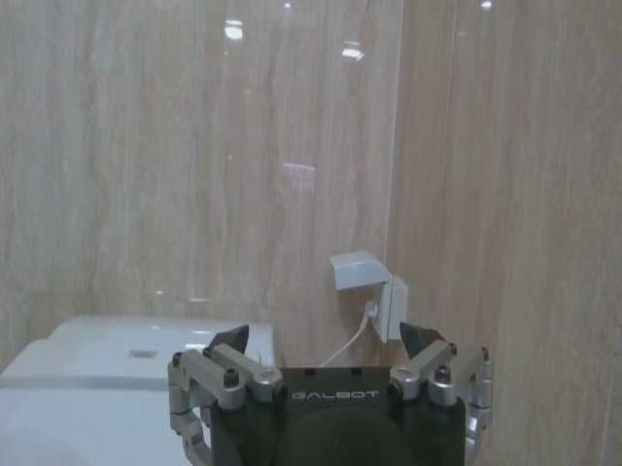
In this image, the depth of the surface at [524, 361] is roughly 31.8 centimetres.
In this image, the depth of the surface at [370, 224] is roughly 74.1 centimetres.
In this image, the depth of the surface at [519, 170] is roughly 34.2 centimetres.
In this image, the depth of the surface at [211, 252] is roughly 72.0 centimetres.
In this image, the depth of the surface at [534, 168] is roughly 32.3 centimetres.
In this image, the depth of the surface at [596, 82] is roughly 26.6 centimetres.
